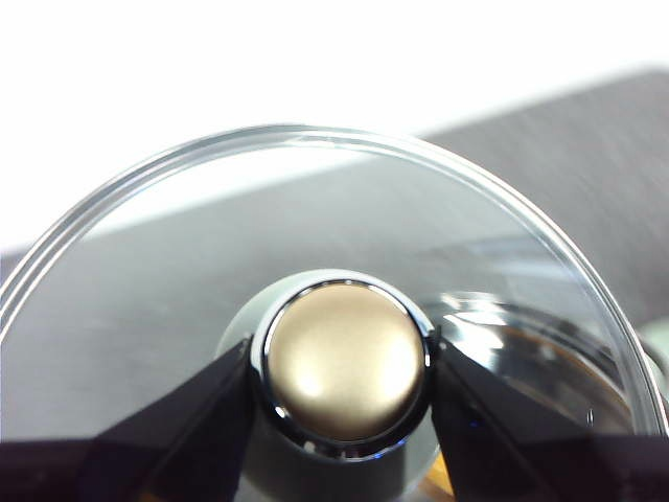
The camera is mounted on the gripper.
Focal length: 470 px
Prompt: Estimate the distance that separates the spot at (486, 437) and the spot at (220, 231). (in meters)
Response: About 0.656 m.

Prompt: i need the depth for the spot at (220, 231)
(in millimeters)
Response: 707 mm or so.

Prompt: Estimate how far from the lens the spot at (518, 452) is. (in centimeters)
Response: The camera is 7.5 cm from the spot at (518, 452).

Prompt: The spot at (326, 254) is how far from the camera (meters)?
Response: The depth is 0.651 m.

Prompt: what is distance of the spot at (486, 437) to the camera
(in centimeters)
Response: 8.8 cm, roughly.

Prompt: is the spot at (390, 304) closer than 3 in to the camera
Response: no

